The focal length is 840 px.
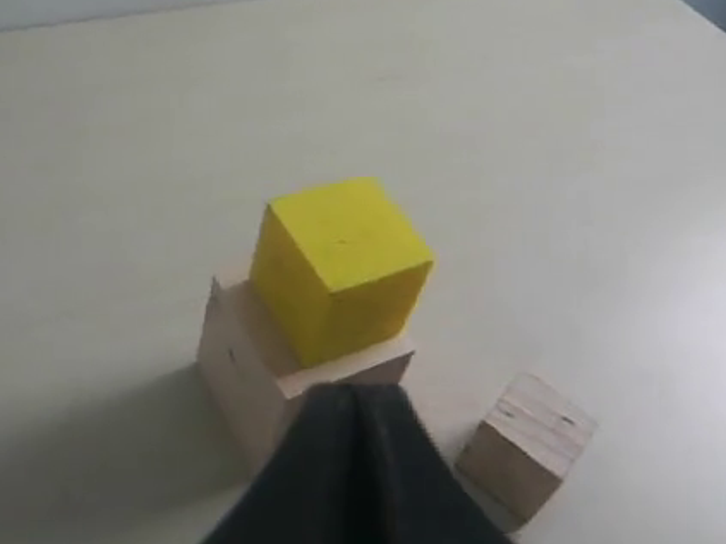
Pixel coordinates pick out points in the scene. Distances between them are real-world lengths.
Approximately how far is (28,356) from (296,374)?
16.3 centimetres

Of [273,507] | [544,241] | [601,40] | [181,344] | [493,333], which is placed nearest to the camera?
[273,507]

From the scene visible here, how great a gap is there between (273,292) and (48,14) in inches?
15.37

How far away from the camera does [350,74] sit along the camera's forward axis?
719 mm

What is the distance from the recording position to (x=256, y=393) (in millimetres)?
418

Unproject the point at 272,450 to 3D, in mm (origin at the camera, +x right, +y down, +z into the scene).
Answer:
(-45, 87, 422)

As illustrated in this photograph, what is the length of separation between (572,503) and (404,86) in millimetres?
385

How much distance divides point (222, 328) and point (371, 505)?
1.132 ft

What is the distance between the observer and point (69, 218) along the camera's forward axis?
53.5cm

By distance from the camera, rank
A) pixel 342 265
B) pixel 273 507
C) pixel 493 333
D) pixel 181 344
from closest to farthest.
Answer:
1. pixel 273 507
2. pixel 342 265
3. pixel 181 344
4. pixel 493 333

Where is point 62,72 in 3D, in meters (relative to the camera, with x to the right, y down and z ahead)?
(-0.226, -0.150, 0.628)

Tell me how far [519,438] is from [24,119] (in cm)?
39.5

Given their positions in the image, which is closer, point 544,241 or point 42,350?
point 42,350

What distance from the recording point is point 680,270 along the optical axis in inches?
25.77

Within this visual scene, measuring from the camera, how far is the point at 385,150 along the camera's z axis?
0.66m

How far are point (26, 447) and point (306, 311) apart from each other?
16.6cm

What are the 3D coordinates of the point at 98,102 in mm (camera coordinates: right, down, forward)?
(-195, -125, 615)

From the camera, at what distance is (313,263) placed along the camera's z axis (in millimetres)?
367

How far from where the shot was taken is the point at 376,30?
77.8 cm

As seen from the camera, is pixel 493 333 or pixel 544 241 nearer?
pixel 493 333

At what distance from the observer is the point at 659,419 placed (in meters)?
0.55

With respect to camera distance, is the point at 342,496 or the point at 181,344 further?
the point at 181,344

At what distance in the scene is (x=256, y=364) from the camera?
0.41 meters
